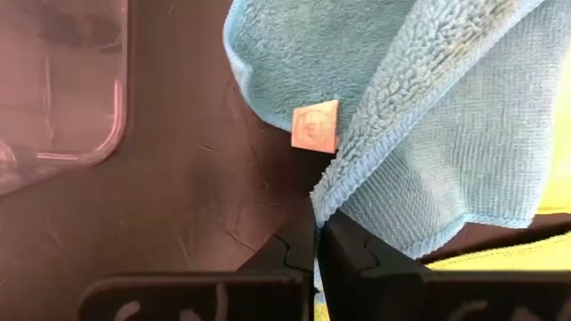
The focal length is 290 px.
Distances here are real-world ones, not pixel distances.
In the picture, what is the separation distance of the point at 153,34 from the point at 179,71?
20 millimetres

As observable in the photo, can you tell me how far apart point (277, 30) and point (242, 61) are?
21 millimetres

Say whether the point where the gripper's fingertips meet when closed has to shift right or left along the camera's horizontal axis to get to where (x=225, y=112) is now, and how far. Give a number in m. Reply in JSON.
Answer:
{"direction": "left", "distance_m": 0.040}

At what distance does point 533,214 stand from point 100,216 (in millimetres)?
205

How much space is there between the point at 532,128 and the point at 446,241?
60 mm

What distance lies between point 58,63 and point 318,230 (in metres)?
0.141

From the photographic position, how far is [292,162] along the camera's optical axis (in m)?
0.141

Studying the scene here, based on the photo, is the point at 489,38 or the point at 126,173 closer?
the point at 489,38

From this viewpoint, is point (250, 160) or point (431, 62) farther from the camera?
point (250, 160)

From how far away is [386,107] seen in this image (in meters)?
0.103

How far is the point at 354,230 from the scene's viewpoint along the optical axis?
3.05 inches

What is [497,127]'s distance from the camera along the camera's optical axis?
124mm

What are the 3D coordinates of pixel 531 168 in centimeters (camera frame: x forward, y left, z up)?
(12.4, -10.6, -0.2)

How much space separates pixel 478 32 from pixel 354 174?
6.8 cm

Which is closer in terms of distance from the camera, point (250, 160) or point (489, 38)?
point (489, 38)

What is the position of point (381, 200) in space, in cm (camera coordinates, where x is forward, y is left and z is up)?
(12.1, -3.9, -1.5)

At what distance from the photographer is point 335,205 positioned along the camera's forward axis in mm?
94

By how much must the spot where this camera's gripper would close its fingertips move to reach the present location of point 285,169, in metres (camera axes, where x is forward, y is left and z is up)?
(0.032, 0.011, 0.016)

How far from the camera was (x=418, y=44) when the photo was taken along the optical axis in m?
0.104

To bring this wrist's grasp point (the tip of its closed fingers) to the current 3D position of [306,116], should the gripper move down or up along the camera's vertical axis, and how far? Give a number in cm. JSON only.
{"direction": "up", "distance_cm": 4.0}

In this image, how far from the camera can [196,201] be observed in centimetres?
14.3

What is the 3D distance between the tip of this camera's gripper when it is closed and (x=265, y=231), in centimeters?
4.4

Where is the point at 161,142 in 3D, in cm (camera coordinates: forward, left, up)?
(13.9, 6.1, 1.0)

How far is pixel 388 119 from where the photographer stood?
0.102m

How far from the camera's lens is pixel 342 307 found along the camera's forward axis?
72mm
